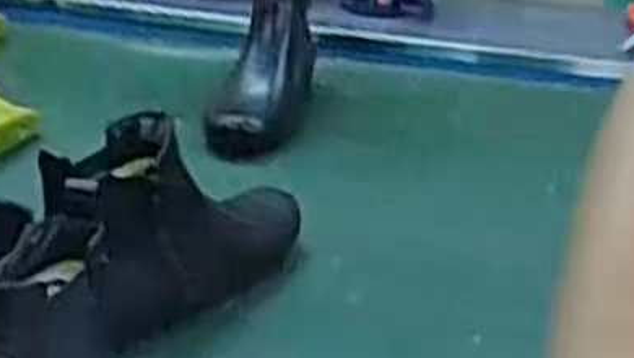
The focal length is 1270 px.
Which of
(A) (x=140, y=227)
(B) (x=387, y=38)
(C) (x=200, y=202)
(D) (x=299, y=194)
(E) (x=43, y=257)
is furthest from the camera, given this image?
(B) (x=387, y=38)

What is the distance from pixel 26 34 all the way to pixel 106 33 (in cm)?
12.6

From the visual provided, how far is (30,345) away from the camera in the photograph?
57.8 cm

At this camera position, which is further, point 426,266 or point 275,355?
point 426,266

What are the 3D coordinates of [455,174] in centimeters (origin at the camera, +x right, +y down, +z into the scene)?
(11.7, -0.3, 107.4)

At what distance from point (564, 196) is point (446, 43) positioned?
44.2 cm

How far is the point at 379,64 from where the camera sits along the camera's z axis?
1.400 metres

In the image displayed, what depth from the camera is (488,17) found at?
4.571ft

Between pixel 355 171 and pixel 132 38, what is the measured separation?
1.617 ft

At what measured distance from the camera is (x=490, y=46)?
135.9 centimetres

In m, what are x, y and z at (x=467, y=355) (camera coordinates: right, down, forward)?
(0.101, 0.119, 0.852)

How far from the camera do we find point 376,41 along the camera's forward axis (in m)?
1.437

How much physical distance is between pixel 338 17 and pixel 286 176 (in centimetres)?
45.8

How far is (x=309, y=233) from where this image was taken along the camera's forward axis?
0.991m

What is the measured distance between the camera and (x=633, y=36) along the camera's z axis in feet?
4.608

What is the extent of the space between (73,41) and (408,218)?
665 mm

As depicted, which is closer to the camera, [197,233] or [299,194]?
[197,233]

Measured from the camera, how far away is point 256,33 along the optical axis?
1329 mm

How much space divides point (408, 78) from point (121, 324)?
651 millimetres

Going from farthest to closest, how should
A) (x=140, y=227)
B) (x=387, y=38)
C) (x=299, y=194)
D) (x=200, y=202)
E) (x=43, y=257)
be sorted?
1. (x=387, y=38)
2. (x=299, y=194)
3. (x=200, y=202)
4. (x=140, y=227)
5. (x=43, y=257)

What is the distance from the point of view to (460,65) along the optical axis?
138.7cm

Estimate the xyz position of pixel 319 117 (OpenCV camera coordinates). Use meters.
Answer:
(0.002, -0.061, 1.284)

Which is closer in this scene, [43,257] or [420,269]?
[43,257]
